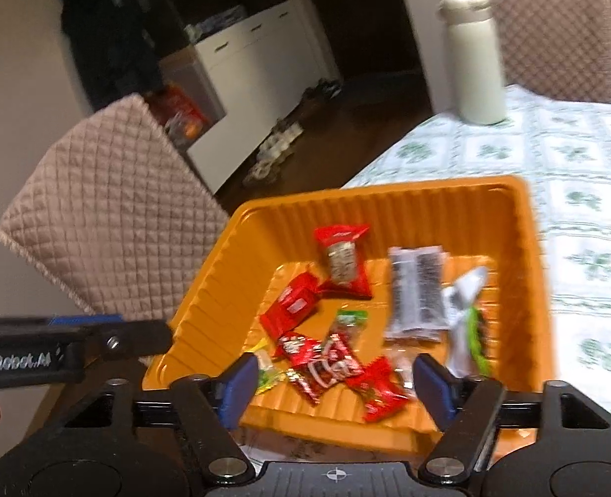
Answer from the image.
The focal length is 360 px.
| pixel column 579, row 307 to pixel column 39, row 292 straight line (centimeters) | 202.4 |
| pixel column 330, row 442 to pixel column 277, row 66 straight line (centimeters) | 266.8 |
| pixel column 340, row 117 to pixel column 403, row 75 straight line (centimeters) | 74.1 |
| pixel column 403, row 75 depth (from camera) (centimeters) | 268.5 |
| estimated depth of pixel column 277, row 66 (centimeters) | 242.9 |
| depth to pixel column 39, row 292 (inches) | 59.4 |
